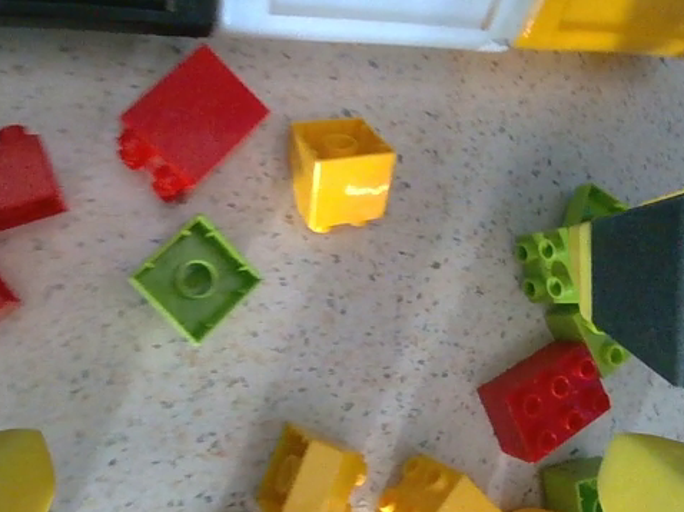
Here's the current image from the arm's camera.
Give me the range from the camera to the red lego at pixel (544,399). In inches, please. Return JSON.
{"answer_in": 9.0}
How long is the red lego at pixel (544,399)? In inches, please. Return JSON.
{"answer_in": 2.0}
